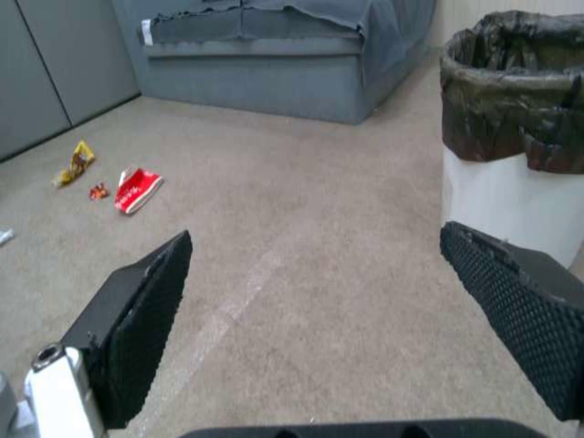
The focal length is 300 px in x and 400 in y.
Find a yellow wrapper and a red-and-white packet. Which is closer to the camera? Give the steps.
Yellow wrapper: pixel (84, 157), depth ≈ 111.5 cm
Red-and-white packet: pixel (139, 184), depth ≈ 85.5 cm
Depths: 85.5 < 111.5
Answer: red-and-white packet
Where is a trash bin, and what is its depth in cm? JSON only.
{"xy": [505, 178], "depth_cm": 39.3}
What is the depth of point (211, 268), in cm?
56.3
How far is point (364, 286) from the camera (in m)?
0.469
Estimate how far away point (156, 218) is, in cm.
73.7
